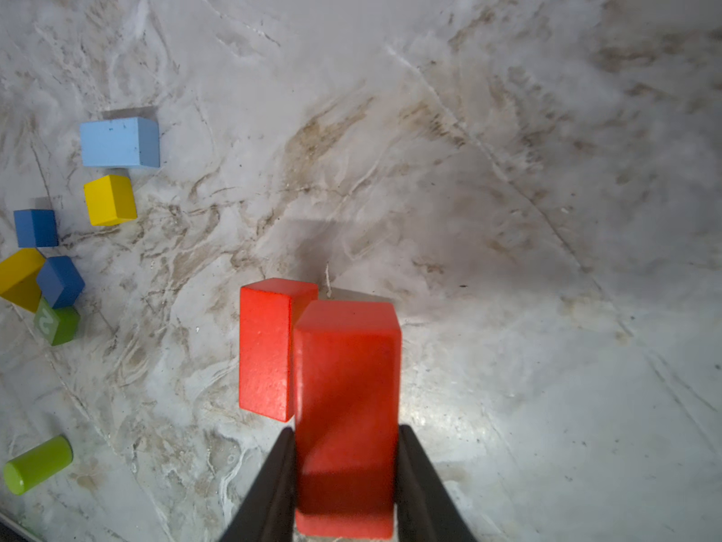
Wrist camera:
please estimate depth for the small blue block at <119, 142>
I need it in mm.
Estimated at 207 millimetres.
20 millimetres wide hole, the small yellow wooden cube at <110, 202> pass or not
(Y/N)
N
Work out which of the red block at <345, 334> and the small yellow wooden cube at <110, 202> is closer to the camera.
The red block is closest.
